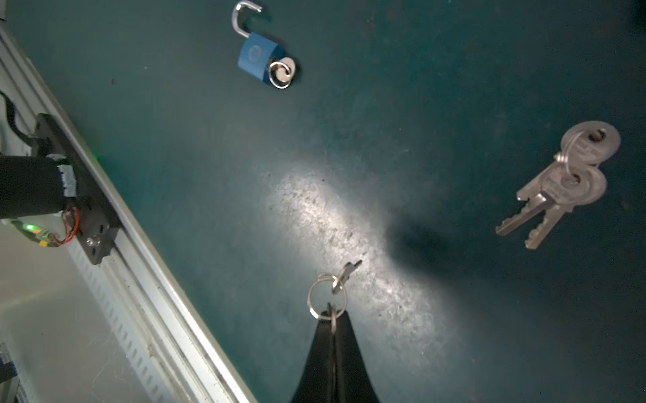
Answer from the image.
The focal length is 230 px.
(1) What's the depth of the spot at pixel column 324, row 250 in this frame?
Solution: approx. 15.2cm
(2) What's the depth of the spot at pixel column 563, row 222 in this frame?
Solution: approx. 10.3cm
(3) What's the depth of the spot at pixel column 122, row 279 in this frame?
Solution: approx. 25.5cm
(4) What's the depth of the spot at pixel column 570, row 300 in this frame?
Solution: approx. 10.4cm
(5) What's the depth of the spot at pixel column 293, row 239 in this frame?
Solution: approx. 16.1cm
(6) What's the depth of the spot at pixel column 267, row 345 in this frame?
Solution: approx. 17.9cm
